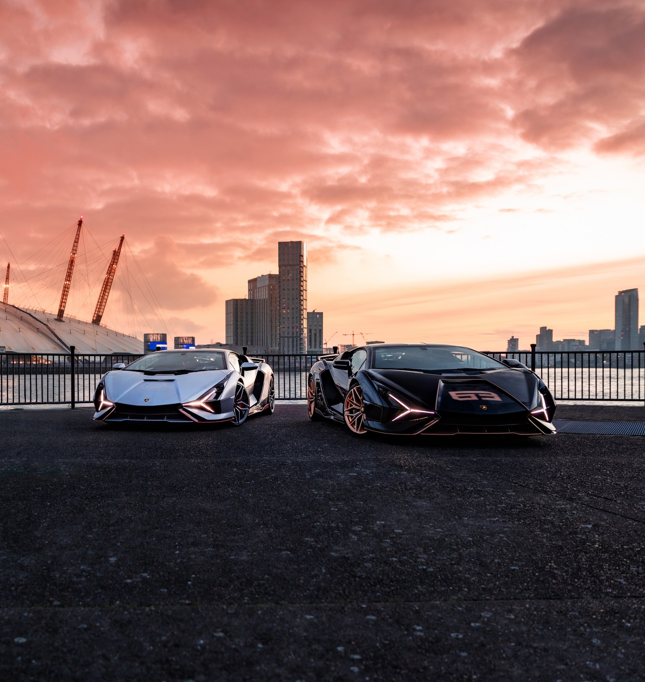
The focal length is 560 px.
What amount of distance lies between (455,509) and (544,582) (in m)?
1.25

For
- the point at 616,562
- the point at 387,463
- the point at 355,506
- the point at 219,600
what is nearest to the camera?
the point at 219,600

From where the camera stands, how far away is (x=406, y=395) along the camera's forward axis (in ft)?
22.3

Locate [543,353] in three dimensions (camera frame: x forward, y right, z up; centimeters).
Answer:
(1262, 499, -27)

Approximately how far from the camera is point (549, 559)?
2920 mm

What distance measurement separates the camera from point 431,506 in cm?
395

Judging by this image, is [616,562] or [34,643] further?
[616,562]

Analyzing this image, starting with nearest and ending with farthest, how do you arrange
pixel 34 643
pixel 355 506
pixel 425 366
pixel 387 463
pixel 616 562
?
pixel 34 643 < pixel 616 562 < pixel 355 506 < pixel 387 463 < pixel 425 366

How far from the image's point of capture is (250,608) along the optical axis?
2.34 m

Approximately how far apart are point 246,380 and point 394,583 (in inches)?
272

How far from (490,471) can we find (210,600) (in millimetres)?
3449

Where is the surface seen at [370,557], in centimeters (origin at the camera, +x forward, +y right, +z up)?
(294, 25, -114)

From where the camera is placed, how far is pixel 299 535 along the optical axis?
3295mm

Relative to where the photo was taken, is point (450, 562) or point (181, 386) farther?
point (181, 386)

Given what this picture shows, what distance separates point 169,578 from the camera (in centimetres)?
266

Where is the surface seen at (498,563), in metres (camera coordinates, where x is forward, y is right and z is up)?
(2.86, 0.90, -1.14)

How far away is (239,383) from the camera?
29.3 ft

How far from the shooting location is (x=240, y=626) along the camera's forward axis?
218cm

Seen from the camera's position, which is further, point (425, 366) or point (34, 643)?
point (425, 366)

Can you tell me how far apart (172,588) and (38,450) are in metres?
4.53

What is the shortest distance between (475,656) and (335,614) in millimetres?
574

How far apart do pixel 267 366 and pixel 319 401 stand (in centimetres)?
193

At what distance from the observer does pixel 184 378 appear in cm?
848
